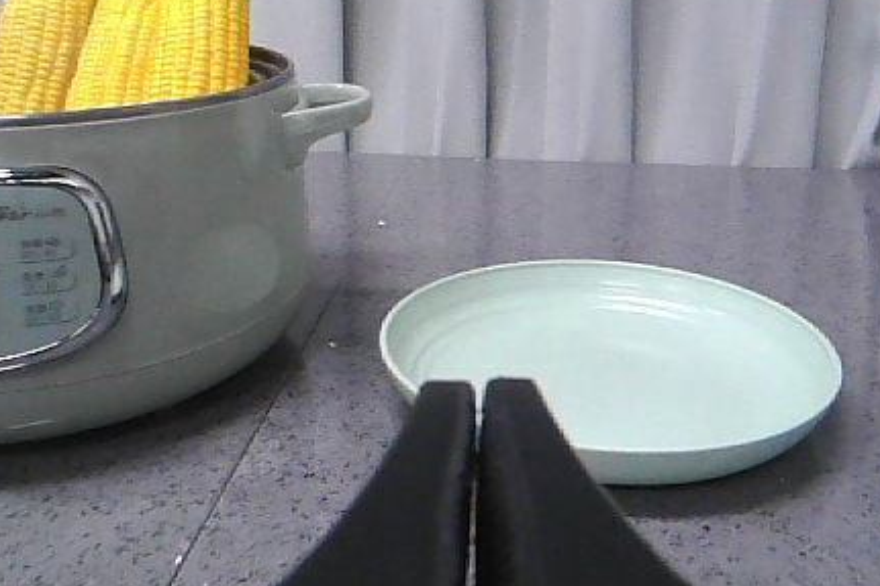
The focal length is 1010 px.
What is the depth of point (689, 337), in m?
0.487
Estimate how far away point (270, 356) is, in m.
0.487
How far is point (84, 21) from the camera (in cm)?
52.1
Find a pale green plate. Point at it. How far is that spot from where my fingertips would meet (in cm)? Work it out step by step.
Where the fingertips would meet: at (478, 454), depth ≈ 12.0 cm
Pale green plate: at (674, 376), depth ≈ 45.0 cm
Ahead = object depth − fingertip depth = 45.0 − 12.0 = 33.0 cm
Right of the fingertips ≈ 8.7 cm
Down from the fingertips ≈ 4.8 cm
Straight-line distance = √(ahead² + right² + down²) = √(33.0² + 8.7² + 4.8²) = 34.5 cm
